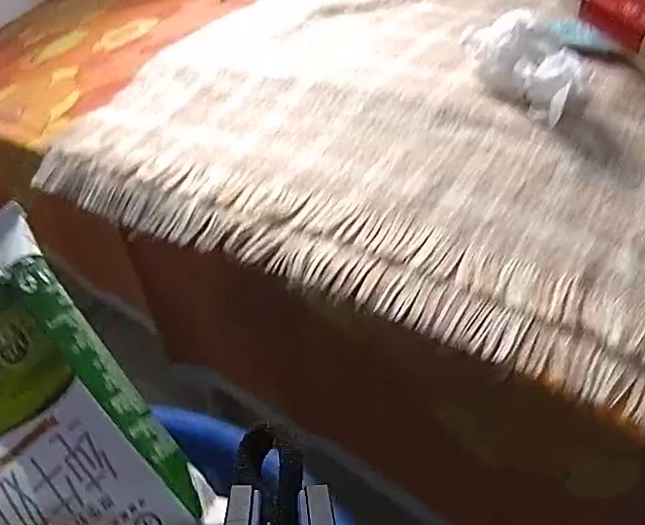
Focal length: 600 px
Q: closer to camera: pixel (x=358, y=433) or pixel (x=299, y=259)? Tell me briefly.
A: Of pixel (x=299, y=259) and pixel (x=358, y=433), the one nearer the lens is pixel (x=299, y=259).
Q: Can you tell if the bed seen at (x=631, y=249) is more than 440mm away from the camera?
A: nope
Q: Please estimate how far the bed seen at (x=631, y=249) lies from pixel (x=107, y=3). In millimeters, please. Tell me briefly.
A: A string stretched from the bed seen at (x=631, y=249) to pixel (x=107, y=3) would measure 638mm.
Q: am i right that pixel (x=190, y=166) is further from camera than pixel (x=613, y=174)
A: yep
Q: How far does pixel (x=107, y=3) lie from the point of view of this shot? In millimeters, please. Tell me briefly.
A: The depth of pixel (x=107, y=3) is 636mm.
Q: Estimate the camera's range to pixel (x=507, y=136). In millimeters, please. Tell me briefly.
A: In this image, the depth of pixel (x=507, y=136) is roughly 279mm.
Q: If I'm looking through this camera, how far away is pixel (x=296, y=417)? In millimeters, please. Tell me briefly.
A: The distance from the camera to pixel (x=296, y=417) is 366mm.
